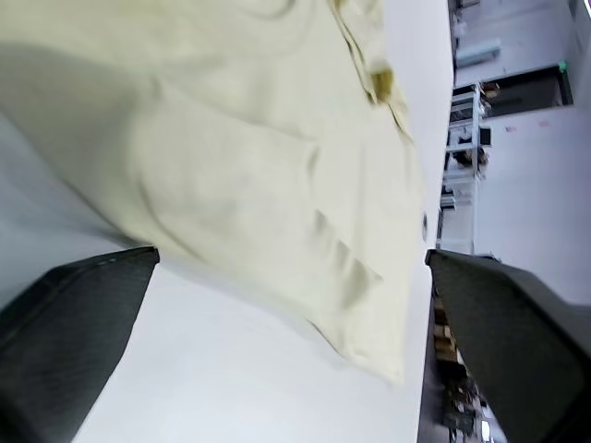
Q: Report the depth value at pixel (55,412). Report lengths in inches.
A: 2.1 inches.
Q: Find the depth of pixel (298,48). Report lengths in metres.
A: 0.161 metres.
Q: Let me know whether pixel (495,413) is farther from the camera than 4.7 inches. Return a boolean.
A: False
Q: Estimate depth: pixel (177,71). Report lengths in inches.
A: 4.0 inches.
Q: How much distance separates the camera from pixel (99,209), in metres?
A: 0.085 metres.
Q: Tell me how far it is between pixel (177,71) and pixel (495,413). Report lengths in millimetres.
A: 138 millimetres.
